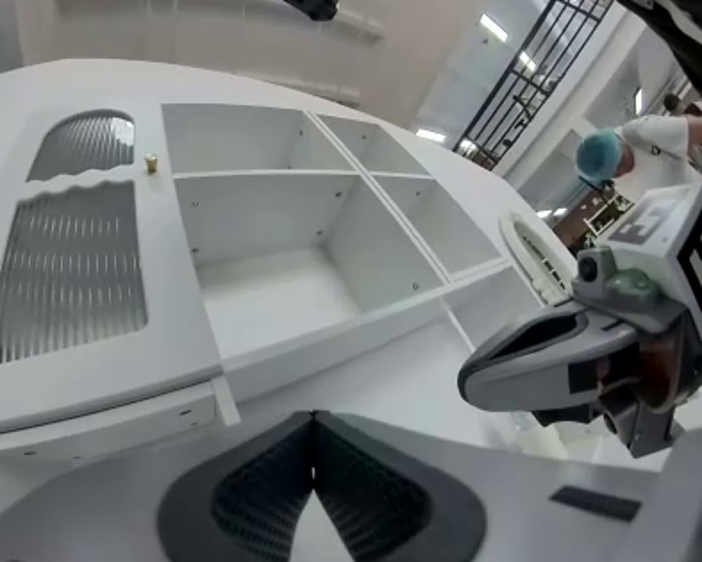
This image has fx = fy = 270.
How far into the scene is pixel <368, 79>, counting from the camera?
About 192.4 inches
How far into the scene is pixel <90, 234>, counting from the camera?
About 9.2 inches
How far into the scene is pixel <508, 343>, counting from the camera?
About 6.8 inches
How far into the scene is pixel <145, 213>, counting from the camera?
About 11.1 inches
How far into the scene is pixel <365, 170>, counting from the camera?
About 23.9 inches
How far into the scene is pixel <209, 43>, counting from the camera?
About 115.5 inches
